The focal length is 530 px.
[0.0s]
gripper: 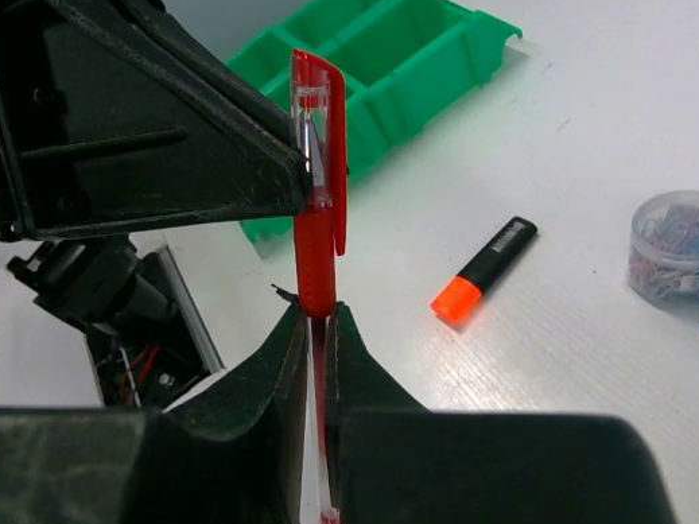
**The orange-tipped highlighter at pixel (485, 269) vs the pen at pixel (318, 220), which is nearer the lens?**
pen

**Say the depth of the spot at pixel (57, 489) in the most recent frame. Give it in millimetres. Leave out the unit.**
31

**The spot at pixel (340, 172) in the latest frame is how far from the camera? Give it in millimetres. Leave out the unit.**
132

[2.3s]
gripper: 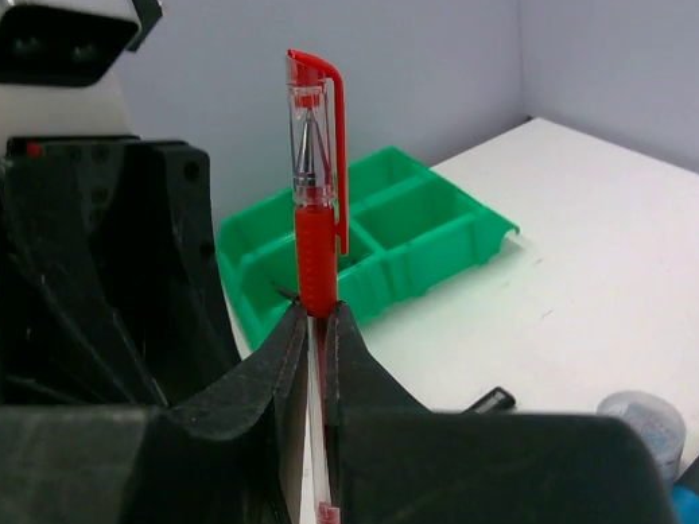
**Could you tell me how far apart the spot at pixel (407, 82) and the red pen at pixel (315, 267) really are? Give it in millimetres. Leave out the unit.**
767

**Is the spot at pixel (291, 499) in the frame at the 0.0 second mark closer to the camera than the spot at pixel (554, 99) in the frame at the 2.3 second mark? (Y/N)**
Y

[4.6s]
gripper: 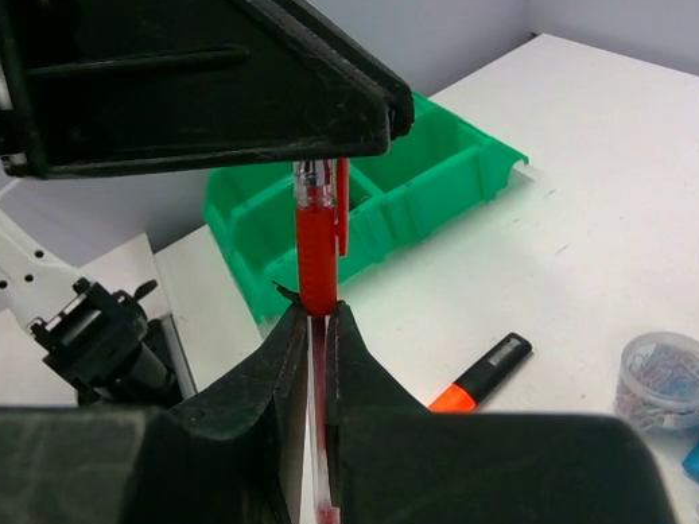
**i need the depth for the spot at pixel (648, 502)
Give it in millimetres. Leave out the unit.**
31

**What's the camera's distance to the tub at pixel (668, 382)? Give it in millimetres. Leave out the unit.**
359

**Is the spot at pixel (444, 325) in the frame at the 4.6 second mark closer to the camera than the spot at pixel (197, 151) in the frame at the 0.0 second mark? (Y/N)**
N

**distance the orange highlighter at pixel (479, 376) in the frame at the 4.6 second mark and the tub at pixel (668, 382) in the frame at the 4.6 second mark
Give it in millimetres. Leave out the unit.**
134

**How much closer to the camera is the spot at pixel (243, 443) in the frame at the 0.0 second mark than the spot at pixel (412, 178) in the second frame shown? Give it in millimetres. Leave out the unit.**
652

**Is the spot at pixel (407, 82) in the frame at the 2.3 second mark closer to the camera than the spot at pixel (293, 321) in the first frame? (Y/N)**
N

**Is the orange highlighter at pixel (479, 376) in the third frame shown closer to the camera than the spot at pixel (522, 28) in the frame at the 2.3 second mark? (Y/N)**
Y

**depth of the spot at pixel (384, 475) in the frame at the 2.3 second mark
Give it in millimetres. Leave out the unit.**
32

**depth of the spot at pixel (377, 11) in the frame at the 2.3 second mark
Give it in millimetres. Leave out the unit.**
763

